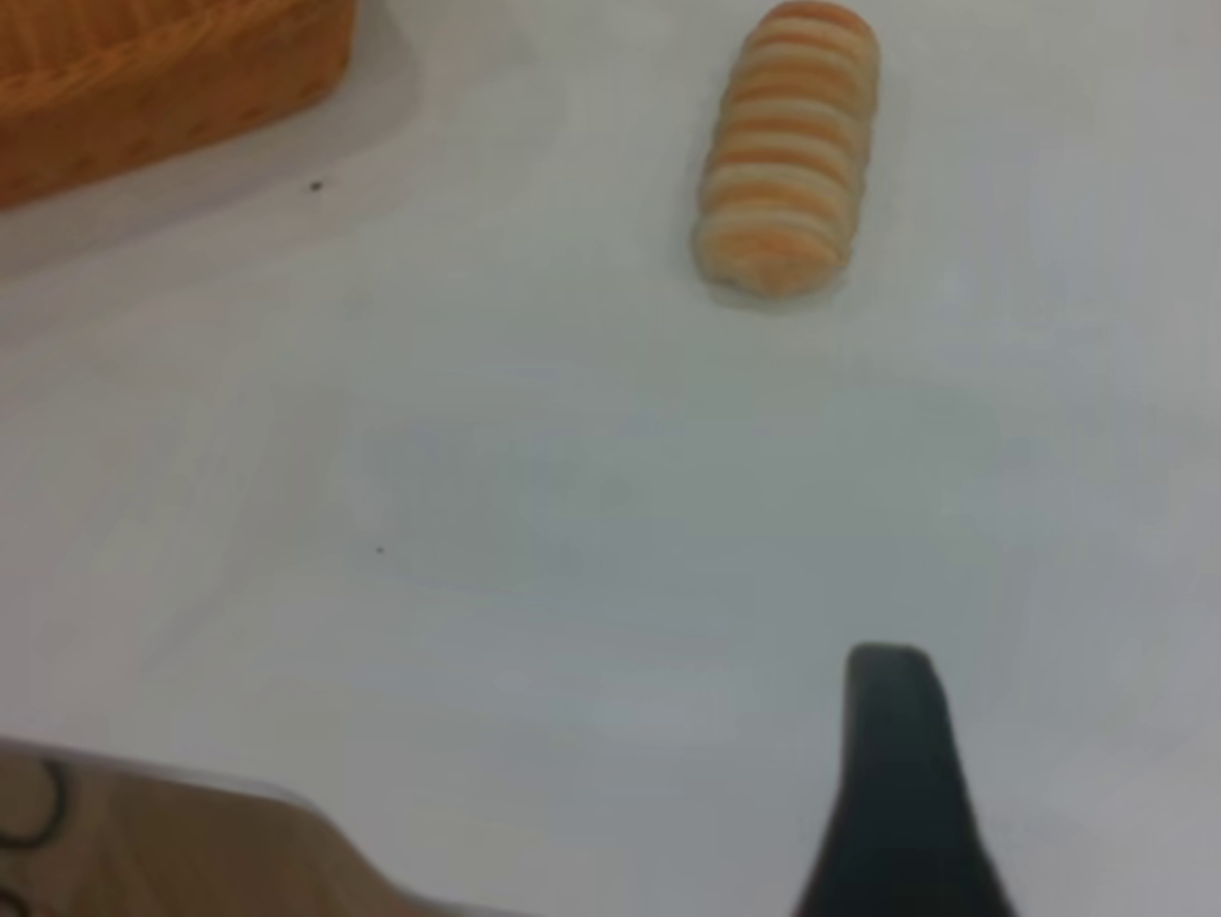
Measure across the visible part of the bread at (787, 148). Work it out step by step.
Actual size ≈ 6.2 cm
Endpoints: (715, 135), (868, 163)
Size in the image = √((868 - 715)² + (163 - 135)²) = 156 px
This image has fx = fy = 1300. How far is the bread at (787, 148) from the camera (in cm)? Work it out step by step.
Depth = focal length × actual size / size in the image = 1300 × 6.2 / 156 = 51.7 cm
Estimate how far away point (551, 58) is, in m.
0.59
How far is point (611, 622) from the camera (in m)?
0.45
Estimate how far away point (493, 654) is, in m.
0.45
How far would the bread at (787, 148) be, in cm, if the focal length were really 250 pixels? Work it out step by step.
Depth = focal length × actual size / size in the image = 250 × 6.2 / 156 = 9.9 cm
